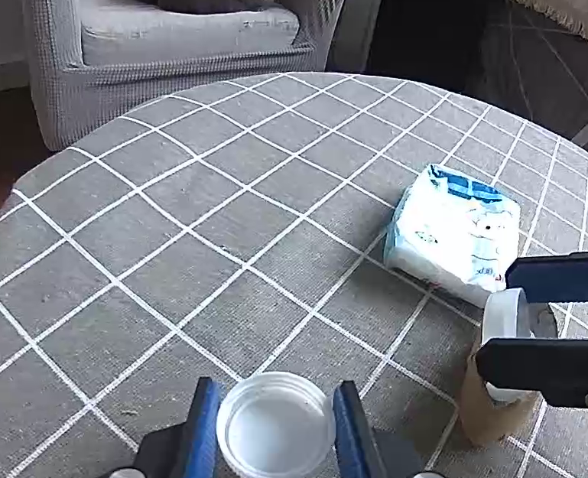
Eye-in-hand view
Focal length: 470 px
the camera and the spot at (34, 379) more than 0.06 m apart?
yep
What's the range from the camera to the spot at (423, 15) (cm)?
About 138.1 cm from the camera.
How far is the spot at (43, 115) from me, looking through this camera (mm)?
Its depth is about 855 mm.
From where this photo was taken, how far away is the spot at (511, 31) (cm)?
Roughly 139.7 cm from the viewpoint.
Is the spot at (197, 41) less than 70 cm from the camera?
nope
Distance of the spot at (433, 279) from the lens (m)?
That's 0.180 m.
